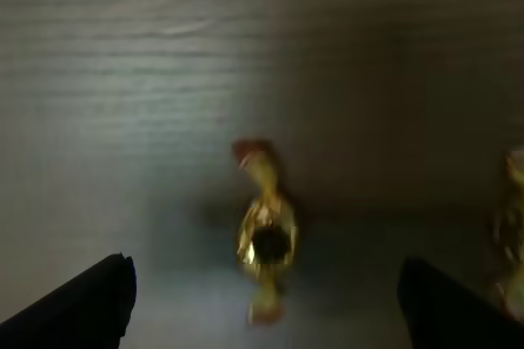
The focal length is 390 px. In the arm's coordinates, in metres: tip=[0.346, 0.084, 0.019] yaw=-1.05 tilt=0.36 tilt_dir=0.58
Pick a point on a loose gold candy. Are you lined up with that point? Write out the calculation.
Loose gold candy: at (267, 234)
Where the gripper would land: (274, 228)
Gap right in the picture ≈ -0.002 m
Gap up in the picture ≈ -0.002 m
Picture right, in the arm's axes = (cos(yaw), sin(yaw)) = (cos(-1.05), sin(-1.05)) = (0.498, -0.867)
Picture up, in the arm's axes = (-sin(yaw), cos(yaw)) = (0.867, 0.498)
Move = gap right × picture right + gap up × picture up = -0.002 × (0.498, -0.867) + (-0.002) × (0.867, 0.498) = (-0.003, 0.001) m
Goal = tip + move = (0.346, 0.084) + (-0.003, 0.001) = (0.343, 0.085) m
Distance to move = √((-0.003)² + 0.001²) = 0.003 m
Lined up (within 0.02 m)? 0.003 < 0.02, so yes
